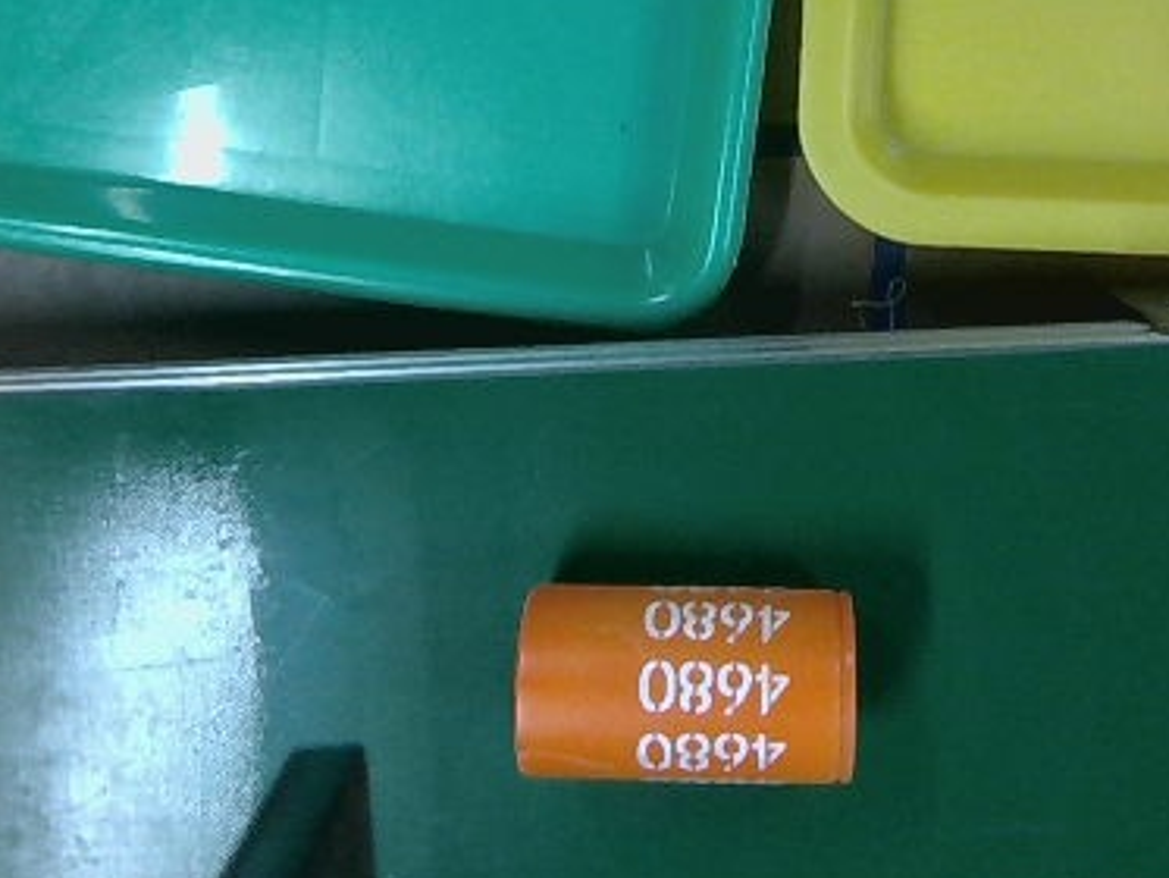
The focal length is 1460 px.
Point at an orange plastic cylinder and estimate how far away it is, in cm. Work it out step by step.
Position in the image: (659, 685)
Edges: (515, 681), (853, 687)
Size in the image = sqrt((853 - 515)^2 + (687 - 681)^2) = 338 px
Actual size ≈ 8.0 cm
Depth = focal length * actual size / size in the image = 1460 * 8.0 / 338 = 34.6 cm
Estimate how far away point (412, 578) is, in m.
0.38
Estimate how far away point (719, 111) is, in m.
0.40
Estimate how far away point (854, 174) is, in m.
0.40
